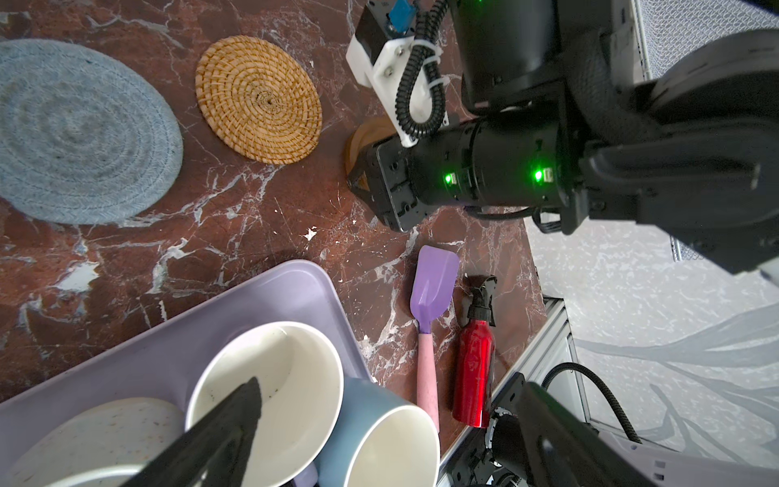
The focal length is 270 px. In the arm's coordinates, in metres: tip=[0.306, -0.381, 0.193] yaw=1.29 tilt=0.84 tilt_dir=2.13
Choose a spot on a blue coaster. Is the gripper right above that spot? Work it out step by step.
Blue coaster: at (80, 131)
Going straight down, the gripper lands at: (260, 328)
Offset right in the image ≈ -0.116 m
Offset up in the image ≈ 0.129 m
Image right, in the arm's axes = (cos(yaw), sin(yaw)) = (cos(1.29), sin(1.29)) = (0.277, 0.961)
Image up, in the arm's axes = (-sin(yaw), cos(yaw)) = (-0.961, 0.277)
Move = offset right × image right + offset up × image up = -0.116 × (0.277, 0.961) + 0.129 × (-0.961, 0.277) = (-0.156, -0.076) m
Target = tip + move = (0.306, -0.381) + (-0.156, -0.076) = (0.150, -0.457) m
Distance to move = √((-0.156)² + (-0.076)²) = 0.174 m
Lined up (within 0.02 m)? 0.174 ≥ 0.02, so no
